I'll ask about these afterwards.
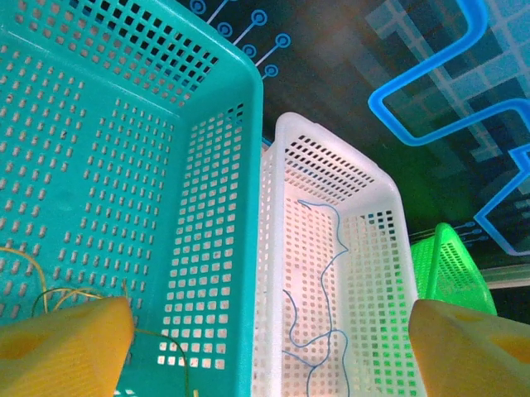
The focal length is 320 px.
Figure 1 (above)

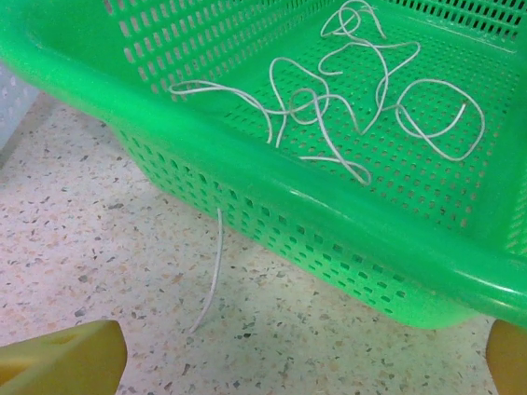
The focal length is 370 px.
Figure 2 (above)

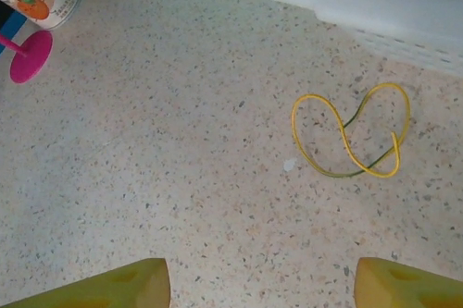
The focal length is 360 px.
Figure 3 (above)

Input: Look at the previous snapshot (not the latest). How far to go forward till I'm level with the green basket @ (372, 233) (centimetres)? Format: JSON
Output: {"estimate_cm": 0.9}
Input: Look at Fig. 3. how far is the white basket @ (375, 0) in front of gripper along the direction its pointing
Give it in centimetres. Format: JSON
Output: {"estimate_cm": 6.4}
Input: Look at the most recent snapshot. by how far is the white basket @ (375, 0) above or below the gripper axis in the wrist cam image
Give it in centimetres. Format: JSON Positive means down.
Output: {"down_cm": -6.1}
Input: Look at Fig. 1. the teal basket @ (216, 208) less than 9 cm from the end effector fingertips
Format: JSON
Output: {"estimate": false}
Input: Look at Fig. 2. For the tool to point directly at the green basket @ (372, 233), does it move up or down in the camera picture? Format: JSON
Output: {"estimate": "up"}
